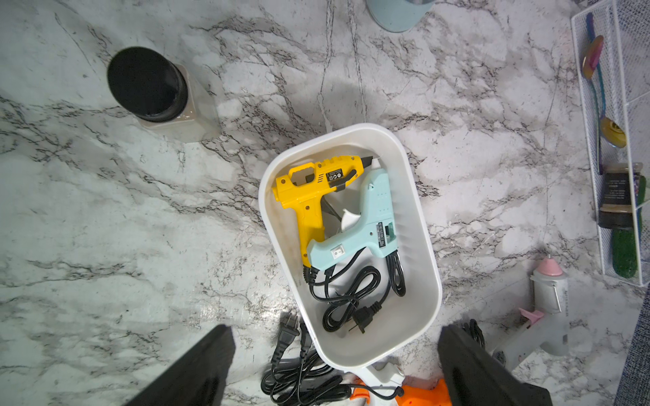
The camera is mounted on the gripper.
What is the distance between the camera and the yellow glue gun seen at column 337, row 171, in inches? Answer in JSON. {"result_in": 9.7}
Report fingertip-to-teal glue gun seen at column 366, row 229 range. (in inches) Answer in JSON. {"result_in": 6.7}
Robot, how far are your fingertips from the plug seen at column 362, row 316, in inches? Answer in JSON. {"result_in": 8.8}
